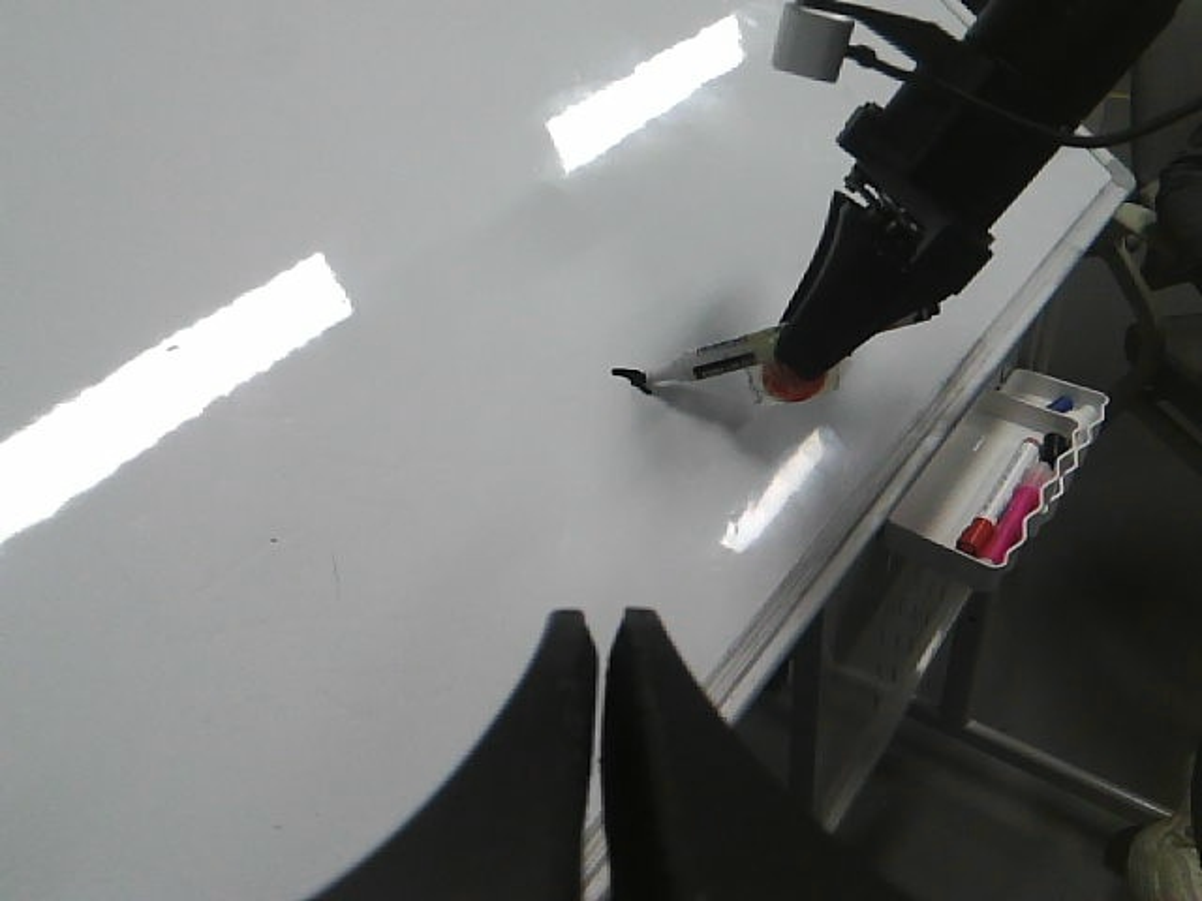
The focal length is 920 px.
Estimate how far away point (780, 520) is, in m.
0.428
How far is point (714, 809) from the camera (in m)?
0.071
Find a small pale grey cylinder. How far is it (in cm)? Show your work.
Position in the image: (816, 40)
Edges: (778, 32), (846, 53)
Size in the image = sqrt((846 - 778)^2 + (53 - 32)^2) = 71 px
True size ≈ 2.6 cm
Depth = focal length * true size / size in the image = 920 * 2.6 / 71 = 33.7 cm
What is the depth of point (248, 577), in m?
0.314
